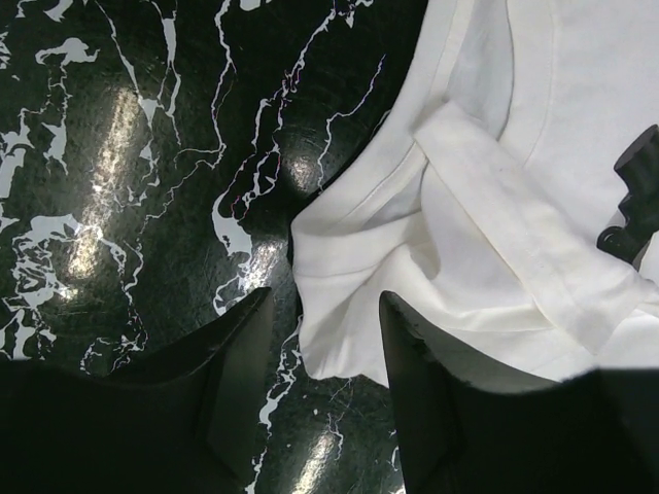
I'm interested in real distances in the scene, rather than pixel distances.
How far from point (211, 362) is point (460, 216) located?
0.556ft

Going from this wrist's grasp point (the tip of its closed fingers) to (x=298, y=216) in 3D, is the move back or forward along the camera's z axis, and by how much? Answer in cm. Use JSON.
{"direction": "forward", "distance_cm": 5.5}

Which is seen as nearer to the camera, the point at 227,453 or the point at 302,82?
the point at 227,453

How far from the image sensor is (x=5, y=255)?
0.184 metres

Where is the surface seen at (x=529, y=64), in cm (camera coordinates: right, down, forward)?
(10.7, -10.1, 21.4)

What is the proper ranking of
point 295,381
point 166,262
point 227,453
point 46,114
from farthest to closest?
point 295,381 → point 166,262 → point 46,114 → point 227,453

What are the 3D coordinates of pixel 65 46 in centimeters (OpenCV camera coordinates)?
(-11.0, -8.4, 16.4)

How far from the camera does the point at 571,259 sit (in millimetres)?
234

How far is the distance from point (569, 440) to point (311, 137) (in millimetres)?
180

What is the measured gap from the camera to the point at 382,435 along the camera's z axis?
0.278 meters

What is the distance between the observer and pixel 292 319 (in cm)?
23.1

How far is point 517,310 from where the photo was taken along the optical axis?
9.45 inches

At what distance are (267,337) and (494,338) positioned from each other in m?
0.167

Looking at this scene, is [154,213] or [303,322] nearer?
[154,213]

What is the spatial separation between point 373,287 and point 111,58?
0.536ft

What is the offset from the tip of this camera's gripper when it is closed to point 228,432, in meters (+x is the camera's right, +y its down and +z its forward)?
(-0.021, 0.021, -0.060)

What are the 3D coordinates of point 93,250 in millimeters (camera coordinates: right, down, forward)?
(-115, 0, 193)

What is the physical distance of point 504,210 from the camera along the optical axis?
0.710 ft

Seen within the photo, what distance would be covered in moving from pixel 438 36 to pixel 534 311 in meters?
0.166

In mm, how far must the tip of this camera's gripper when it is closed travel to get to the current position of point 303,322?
75

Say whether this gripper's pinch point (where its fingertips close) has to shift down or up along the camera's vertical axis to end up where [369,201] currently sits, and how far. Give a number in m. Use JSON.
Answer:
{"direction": "up", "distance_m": 0.045}

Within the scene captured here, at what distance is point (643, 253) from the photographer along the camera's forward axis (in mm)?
278

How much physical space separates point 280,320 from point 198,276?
5.3 cm

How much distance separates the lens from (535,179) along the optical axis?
23.7cm

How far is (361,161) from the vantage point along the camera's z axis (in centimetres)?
20.3

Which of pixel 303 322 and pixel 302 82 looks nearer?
pixel 302 82

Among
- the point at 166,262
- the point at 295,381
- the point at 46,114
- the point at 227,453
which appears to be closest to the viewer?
the point at 227,453
